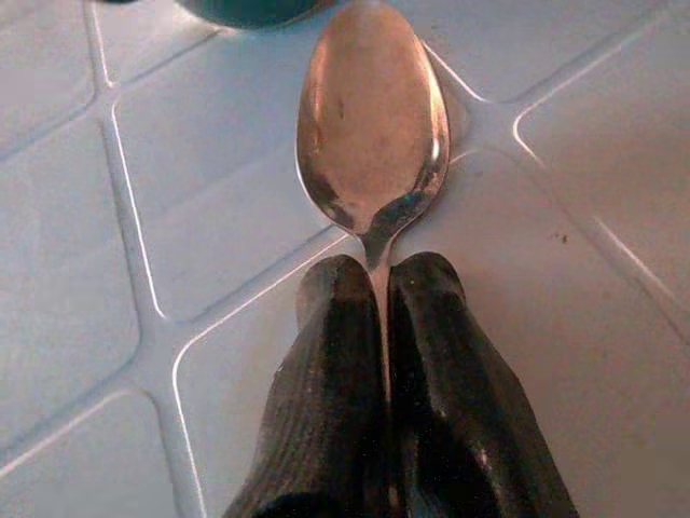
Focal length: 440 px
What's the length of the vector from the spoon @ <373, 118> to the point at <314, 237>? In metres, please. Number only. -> 0.035
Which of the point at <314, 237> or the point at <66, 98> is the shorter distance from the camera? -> point at <314, 237>
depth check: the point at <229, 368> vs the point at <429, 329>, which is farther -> point at <229, 368>
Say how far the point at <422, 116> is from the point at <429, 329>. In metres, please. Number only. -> 0.069
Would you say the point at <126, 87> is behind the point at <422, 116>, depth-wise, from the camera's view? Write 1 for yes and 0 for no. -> 1
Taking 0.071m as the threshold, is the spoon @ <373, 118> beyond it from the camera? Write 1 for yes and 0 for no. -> 1
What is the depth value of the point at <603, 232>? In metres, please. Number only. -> 0.104
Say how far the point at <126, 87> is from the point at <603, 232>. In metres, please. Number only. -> 0.164
